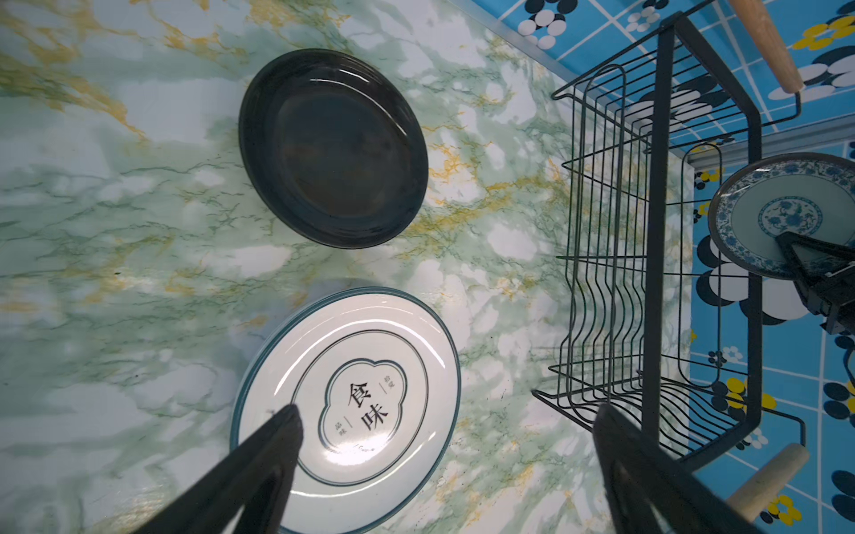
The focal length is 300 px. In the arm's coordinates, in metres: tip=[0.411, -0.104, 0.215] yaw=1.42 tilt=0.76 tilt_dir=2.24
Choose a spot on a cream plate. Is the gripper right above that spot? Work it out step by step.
Cream plate: pixel (360, 360)
Going straight down, the gripper lands at: (325, 331)
Error right in the picture ≈ 0.029 m
Error up in the picture ≈ -0.026 m
Picture right, in the arm's axes = (cos(yaw), sin(yaw)) = (cos(1.42), sin(1.42)) = (0.150, 0.989)
Picture up, in the arm's axes = (-sin(yaw), cos(yaw)) = (-0.989, 0.150)
Move = error right × picture right + error up × picture up = 0.029 × (0.150, 0.989) + (-0.026) × (-0.989, 0.150) = (0.030, 0.025) m
Goal = tip + move = (0.411, -0.104) + (0.030, 0.025) = (0.441, -0.079) m
Length of the move = √(0.030² + 0.025²) = 0.039 m
Lined up (within 0.02 m)? 0.039 ≥ 0.02, so no
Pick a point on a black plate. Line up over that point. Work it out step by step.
Black plate: pixel (334, 152)
Going straight down, the gripper lands at: (325, 331)
Error right in the picture ≈ 0.008 m
Error up in the picture ≈ 0.141 m
Picture right, in the arm's axes = (cos(yaw), sin(yaw)) = (cos(1.42), sin(1.42)) = (0.150, 0.989)
Picture up, in the arm's axes = (-sin(yaw), cos(yaw)) = (-0.989, 0.150)
Move = error right × picture right + error up × picture up = 0.008 × (0.150, 0.989) + 0.141 × (-0.989, 0.150) = (-0.138, 0.029) m
Goal = tip + move = (0.411, -0.104) + (-0.138, 0.029) = (0.273, -0.075) m
Length of the move = √((-0.138)² + 0.029²) = 0.141 m
Lined up already (within 0.02 m)? 0.141 ≥ 0.02, so no
